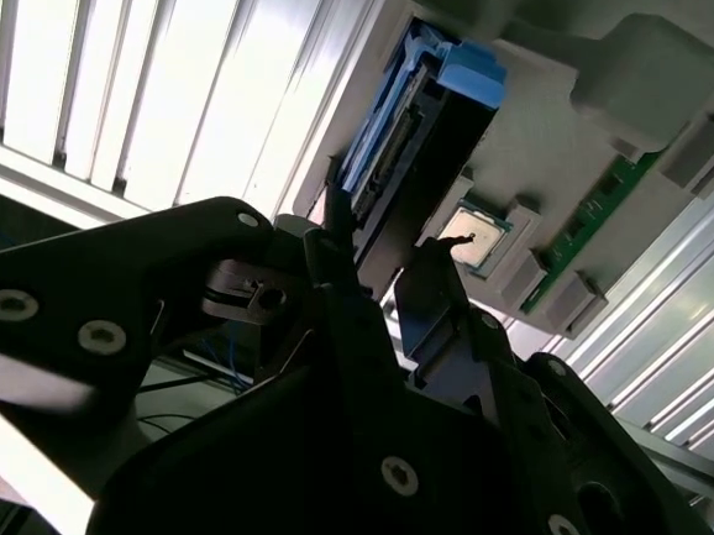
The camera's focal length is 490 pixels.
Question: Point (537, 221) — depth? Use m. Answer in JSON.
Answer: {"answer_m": 0.293}

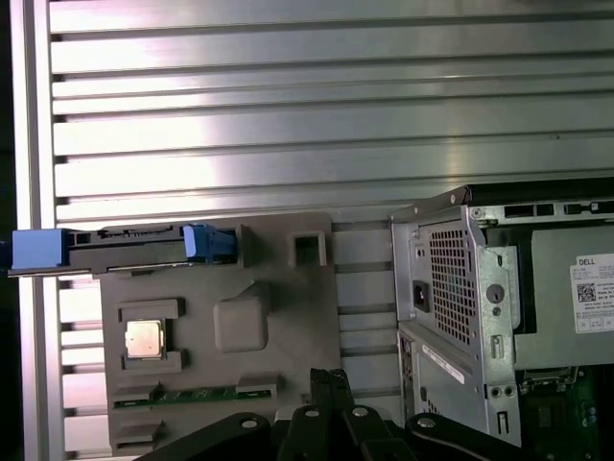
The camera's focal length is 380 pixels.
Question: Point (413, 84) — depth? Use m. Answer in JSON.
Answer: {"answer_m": 0.372}

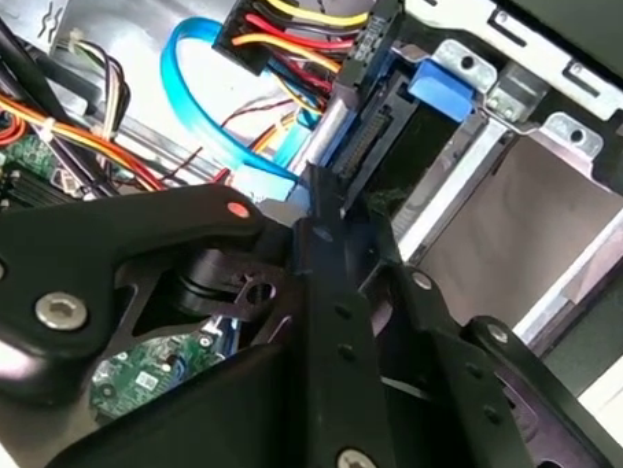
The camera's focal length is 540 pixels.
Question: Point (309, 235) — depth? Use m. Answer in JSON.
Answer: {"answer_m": 0.115}

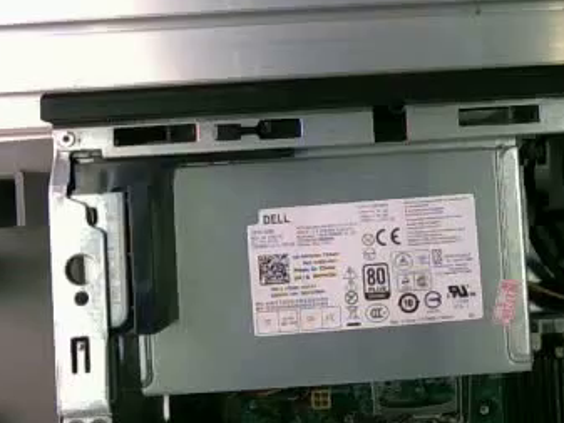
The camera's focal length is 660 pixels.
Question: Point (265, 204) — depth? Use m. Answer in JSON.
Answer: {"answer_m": 0.224}

